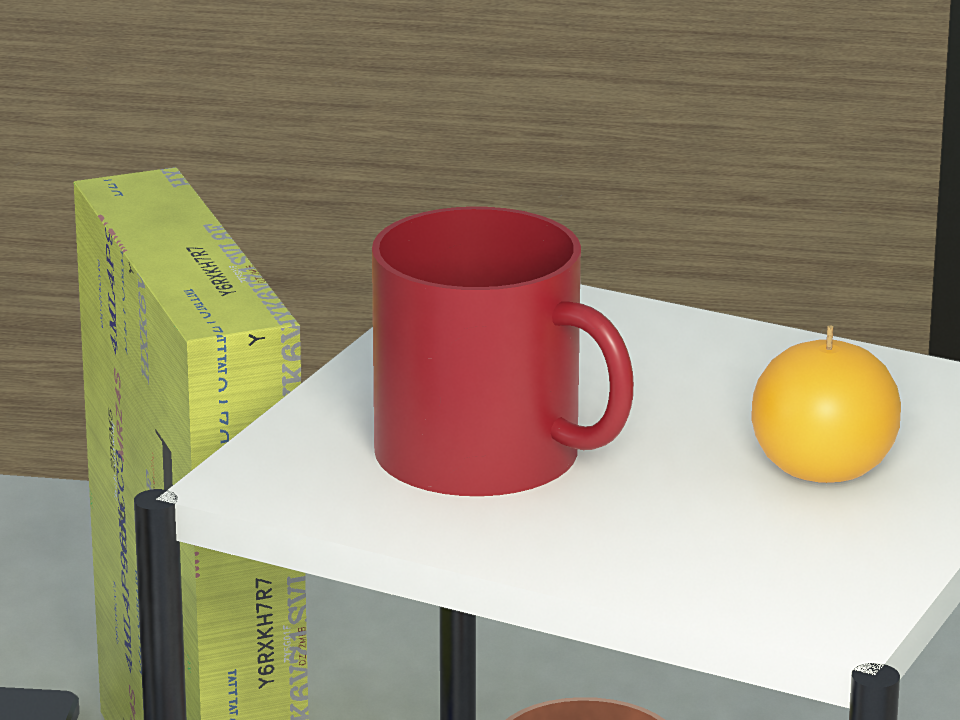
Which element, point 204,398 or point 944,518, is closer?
point 944,518

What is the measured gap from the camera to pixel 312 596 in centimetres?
200.5

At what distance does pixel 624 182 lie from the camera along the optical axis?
182.29 inches

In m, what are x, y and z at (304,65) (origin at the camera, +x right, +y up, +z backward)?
(-0.249, 0.418, -5.019)

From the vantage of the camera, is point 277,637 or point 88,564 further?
point 88,564

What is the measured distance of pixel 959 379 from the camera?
157.5cm

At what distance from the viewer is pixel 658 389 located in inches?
61.62

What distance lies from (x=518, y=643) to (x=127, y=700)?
246 mm

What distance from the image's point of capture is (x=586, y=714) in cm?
167.2

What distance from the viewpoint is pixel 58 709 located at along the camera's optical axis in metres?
1.869

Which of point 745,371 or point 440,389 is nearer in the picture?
point 440,389

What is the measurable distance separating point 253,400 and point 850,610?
1.132ft

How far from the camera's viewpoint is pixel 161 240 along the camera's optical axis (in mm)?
1689

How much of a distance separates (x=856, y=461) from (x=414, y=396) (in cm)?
18.5

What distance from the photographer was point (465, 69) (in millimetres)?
5006

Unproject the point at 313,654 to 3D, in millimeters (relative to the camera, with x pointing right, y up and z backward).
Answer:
(-92, -162, -1947)

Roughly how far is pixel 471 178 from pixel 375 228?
20.6cm

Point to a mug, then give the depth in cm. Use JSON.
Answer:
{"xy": [485, 352], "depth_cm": 144.4}
